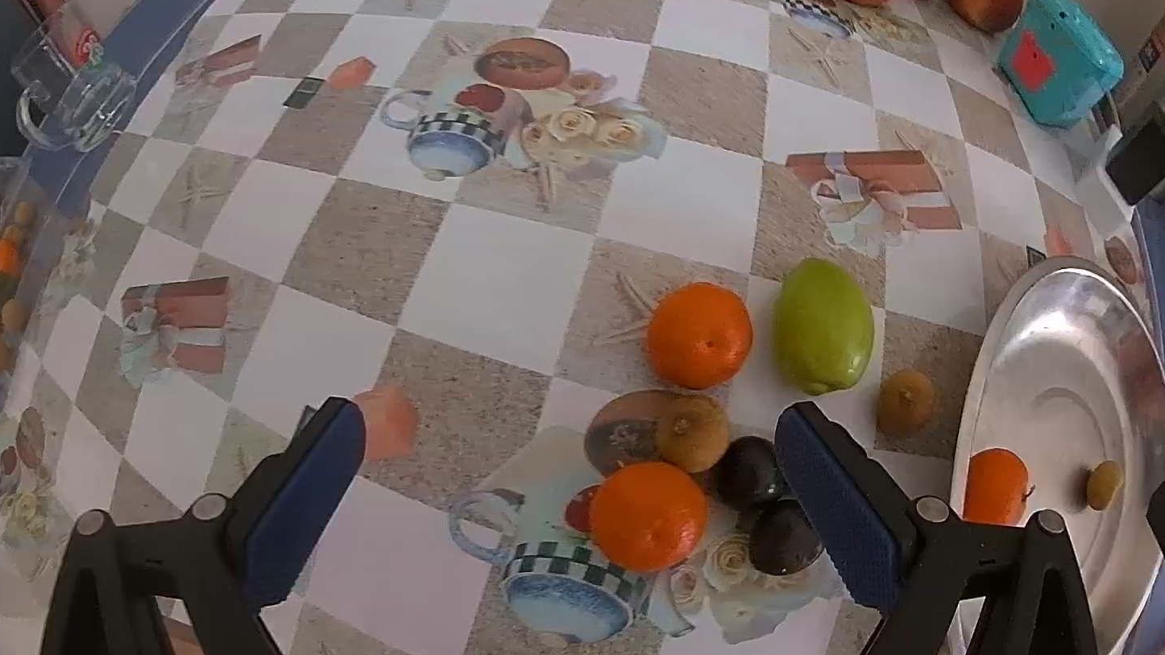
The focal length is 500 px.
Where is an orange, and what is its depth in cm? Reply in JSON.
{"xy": [698, 334], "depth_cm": 15.7}
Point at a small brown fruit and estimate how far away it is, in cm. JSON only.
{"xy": [694, 433], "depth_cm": 14.9}
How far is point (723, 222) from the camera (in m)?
0.208
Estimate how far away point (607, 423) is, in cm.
17.4
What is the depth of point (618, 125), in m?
0.233
